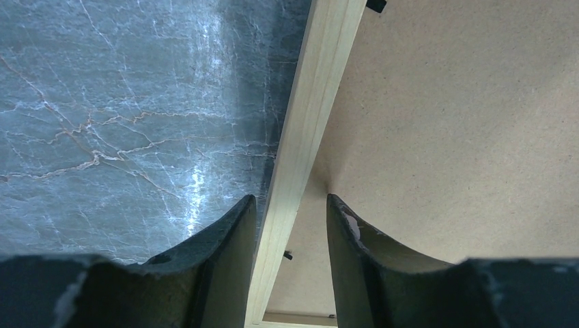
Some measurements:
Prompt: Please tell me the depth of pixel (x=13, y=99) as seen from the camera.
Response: Pixel (x=13, y=99) sits about 4.9 inches away.

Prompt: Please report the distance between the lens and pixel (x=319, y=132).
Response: Approximately 4.8 inches.

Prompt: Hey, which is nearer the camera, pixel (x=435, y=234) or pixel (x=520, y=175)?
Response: Pixel (x=520, y=175) is in front.

